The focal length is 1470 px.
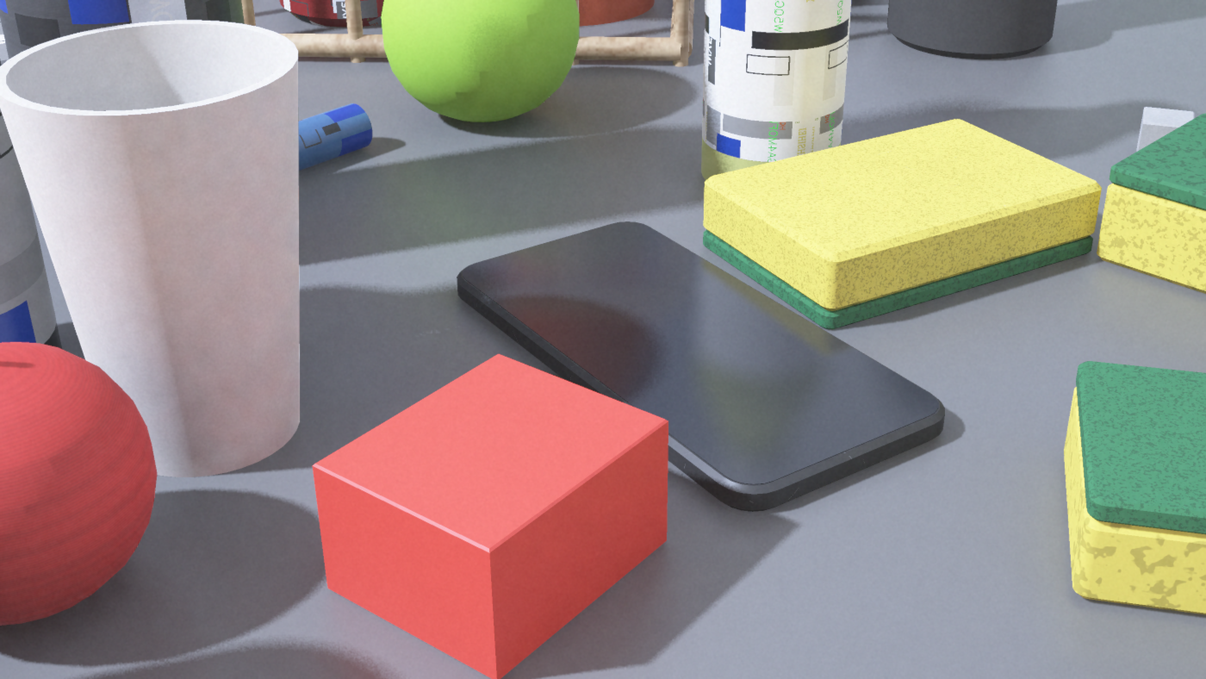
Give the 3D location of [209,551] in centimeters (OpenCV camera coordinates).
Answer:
(-9.7, 5.3, 36.5)

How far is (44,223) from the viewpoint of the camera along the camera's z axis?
0.36 metres

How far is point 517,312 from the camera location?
456mm

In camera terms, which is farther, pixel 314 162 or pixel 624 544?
pixel 314 162

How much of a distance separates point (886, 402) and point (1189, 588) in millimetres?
99

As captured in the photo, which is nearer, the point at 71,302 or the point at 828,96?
the point at 71,302

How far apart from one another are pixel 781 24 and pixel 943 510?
211 millimetres

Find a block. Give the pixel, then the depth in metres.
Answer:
(494, 510), 0.317 metres

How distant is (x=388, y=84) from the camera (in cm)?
66.9

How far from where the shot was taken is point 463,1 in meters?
0.57

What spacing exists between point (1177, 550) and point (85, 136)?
26.5 cm

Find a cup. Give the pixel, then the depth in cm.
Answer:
[173, 223], 35.0 cm

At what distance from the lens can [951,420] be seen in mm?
415

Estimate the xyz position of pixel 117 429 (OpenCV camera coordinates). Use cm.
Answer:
(-10.9, 2.0, 32.9)

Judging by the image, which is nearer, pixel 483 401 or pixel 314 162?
pixel 483 401

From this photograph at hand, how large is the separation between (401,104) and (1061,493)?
0.36 metres

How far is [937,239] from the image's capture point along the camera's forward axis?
467 millimetres

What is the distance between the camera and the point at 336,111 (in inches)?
23.05

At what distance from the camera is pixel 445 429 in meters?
0.35
